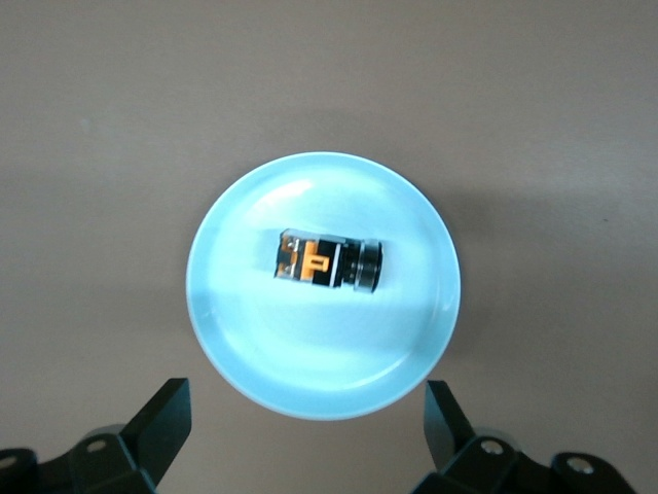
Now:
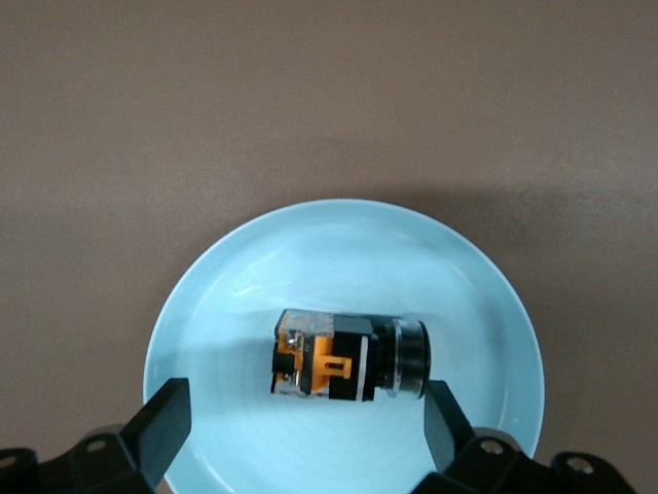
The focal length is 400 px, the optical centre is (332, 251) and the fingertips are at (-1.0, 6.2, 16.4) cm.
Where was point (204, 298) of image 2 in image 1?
[231, 216]
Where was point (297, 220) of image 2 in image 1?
[301, 166]
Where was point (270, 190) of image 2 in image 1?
[284, 144]
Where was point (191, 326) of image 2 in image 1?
[222, 234]
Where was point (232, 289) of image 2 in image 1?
[253, 211]
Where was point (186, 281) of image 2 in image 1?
[221, 202]
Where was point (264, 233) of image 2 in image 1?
[277, 172]
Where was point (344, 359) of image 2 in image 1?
[324, 257]
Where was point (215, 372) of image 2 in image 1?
[236, 265]
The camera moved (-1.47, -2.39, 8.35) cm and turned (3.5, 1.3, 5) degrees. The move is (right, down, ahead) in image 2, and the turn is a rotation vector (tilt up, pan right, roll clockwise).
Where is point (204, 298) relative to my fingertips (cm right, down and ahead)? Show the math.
In image 1: (231, 216)
Lens distortion: small
Corrected for the turn = (231, 216) rotated by (-3.5, -1.3, -5) degrees = (220, 250)
Shift in y = 250 - 298 = -48 px
Pixels from centre = 250 - 251 = -1 px
Depth = (focal length * move down - pixels from centre * move ahead) / shift = (400 * (-2.39) - (-1) * 8.35) / (-48) = (-956 - (-8.35)) / (-48) = -947.65 / (-48) = 19.7 cm
Right of the camera = (x - centre x) * depth / focal length = (204 - 332) * 19.7 / 400 = -6.3 cm
Down from the camera = (y - centre y) * depth / focal length = (298 - 251) * 19.7 / 400 = 2.3 cm
From the fingertips = (right, down, depth) - fingertips = (-6.3, 2.3, 19.7) - (-1.0, 6.2, 16.4) = (-5.3, -3.9, 3.3) cm
Between the fingers? no
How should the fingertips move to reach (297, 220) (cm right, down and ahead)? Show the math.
In image 1: (301, 166)
Lens distortion: small
Corrected for the turn = (301, 166) rotated by (-3.5, -1.3, -5) degrees = (286, 194)
Shift in y = 194 - 220 = -26 px
Pixels from centre = 194 - 251 = -57 px
Depth = (focal length * move down - pixels from centre * move ahead) / shift = (400 * (-2.39) - (-57) * 8.35) / (-26) = (-956 - (-475.95)) / (-26) = -480.05 / (-26) = 18.5 cm
Right of the camera = (x - centre x) * depth / focal length = (297 - 332) * 18.5 / 400 = -1.6 cm
Down from the camera = (y - centre y) * depth / focal length = (220 - 251) * 18.5 / 400 = -1.4 cm
From the fingertips = (right, down, depth) - fingertips = (-1.6, -1.4, 18.5) - (-1.0, 6.2, 16.4) = (-0.6, -7.6, 2.1) cm
Between the fingers? no
